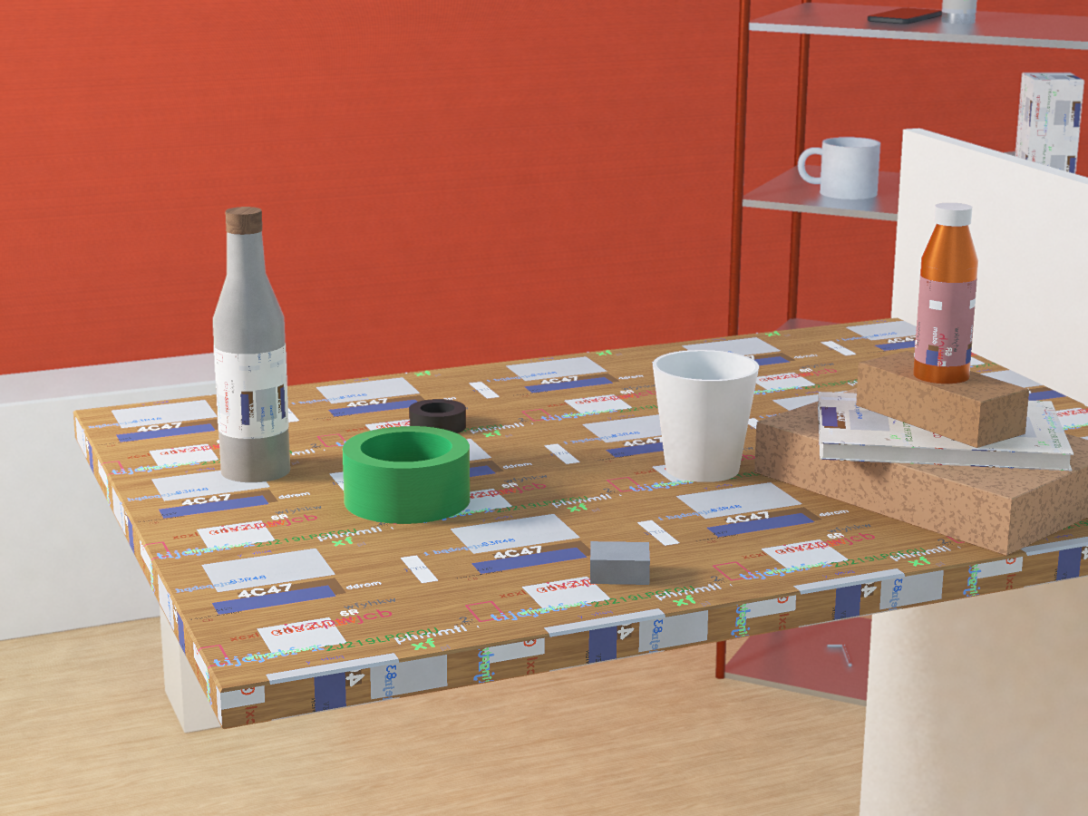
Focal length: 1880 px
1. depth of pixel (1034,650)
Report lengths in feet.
6.4
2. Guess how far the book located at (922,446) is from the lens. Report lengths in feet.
5.0
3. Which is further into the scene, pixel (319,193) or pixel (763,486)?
pixel (319,193)
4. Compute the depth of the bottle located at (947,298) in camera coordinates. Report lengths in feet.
5.0
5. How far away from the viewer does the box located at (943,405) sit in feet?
5.0
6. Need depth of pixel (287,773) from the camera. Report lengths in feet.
9.3
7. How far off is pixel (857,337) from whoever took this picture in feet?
6.7
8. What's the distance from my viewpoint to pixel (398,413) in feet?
5.9
